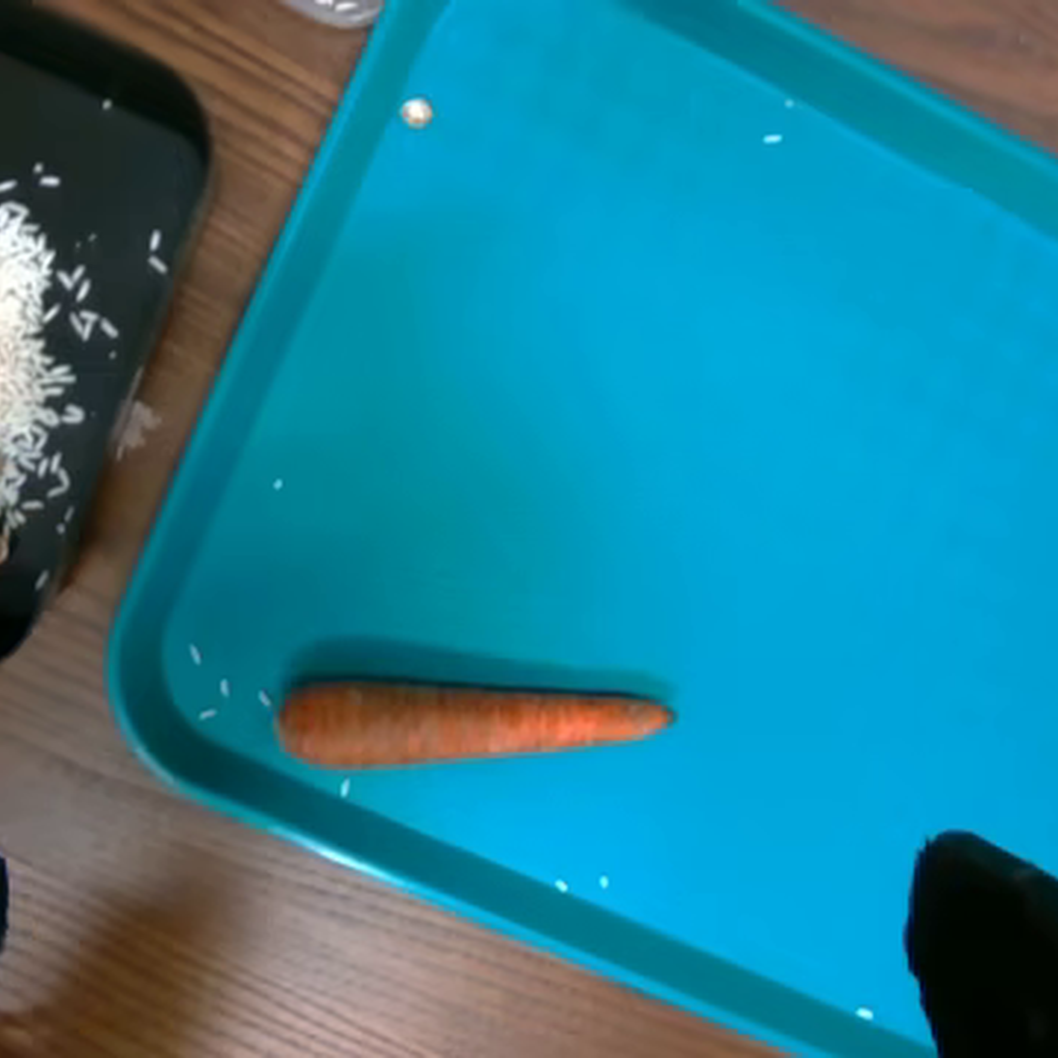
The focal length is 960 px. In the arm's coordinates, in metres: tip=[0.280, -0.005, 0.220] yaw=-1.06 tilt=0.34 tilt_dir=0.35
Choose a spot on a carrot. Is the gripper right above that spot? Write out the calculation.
Carrot: at (354, 724)
Where the gripper would land: (416, 552)
Gap right in the picture ≈ -0.021 m
Gap up in the picture ≈ -0.051 m
Picture right, in the arm's axes = (cos(yaw), sin(yaw)) = (cos(-1.06), sin(-1.06)) = (0.489, -0.872)
Picture up, in the arm's axes = (-sin(yaw), cos(yaw)) = (0.872, 0.489)
Move = gap right × picture right + gap up × picture up = -0.021 × (0.489, -0.872) + (-0.051) × (0.872, 0.489) = (-0.055, -0.007) m
Goal = tip + move = (0.280, -0.005) + (-0.055, -0.007) = (0.225, -0.012) m
Distance to move = √((-0.055)² + (-0.007)²) = 0.055 m
Lined up (within 0.02 m)? 0.055 ≥ 0.02, so no
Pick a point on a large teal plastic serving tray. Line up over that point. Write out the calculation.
Large teal plastic serving tray: at (745, 409)
Where the gripper would land: (416, 552)
Gap right in the picture ≈ 0.108 m
Gap up in the picture ≈ 0.047 m
Picture right, in the arm's axes = (cos(yaw), sin(yaw)) = (cos(-1.06), sin(-1.06)) = (0.489, -0.872)
Picture up, in the arm's axes = (-sin(yaw), cos(yaw)) = (0.872, 0.489)
Move = gap right × picture right + gap up × picture up = 0.108 × (0.489, -0.872) + 0.047 × (0.872, 0.489) = (0.094, -0.071) m
Goal = tip + move = (0.280, -0.005) + (0.094, -0.071) = (0.374, -0.076) m
Distance to move = √(0.094² + (-0.071)²) = 0.118 m
Lined up already (within 0.02 m)? 0.118 ≥ 0.02, so no
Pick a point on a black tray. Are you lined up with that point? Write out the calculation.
Black tray: at (27, 92)
Where the gripper would land: (416, 552)
Gap right in the picture ≈ -0.120 m
Gap up in the picture ≈ 0.143 m
Picture right, in the arm's axes = (cos(yaw), sin(yaw)) = (cos(-1.06), sin(-1.06)) = (0.489, -0.872)
Picture up, in the arm's axes = (-sin(yaw), cos(yaw)) = (0.872, 0.489)
Move = gap right × picture right + gap up × picture up = -0.120 × (0.489, -0.872) + 0.143 × (0.872, 0.489) = (0.066, 0.175) m
Goal = tip + move = (0.280, -0.005) + (0.066, 0.175) = (0.346, 0.170) m
Distance to move = √(0.066² + 0.175²) = 0.187 m
Lined up (within 0.02 m)? 0.187 ≥ 0.02, so no
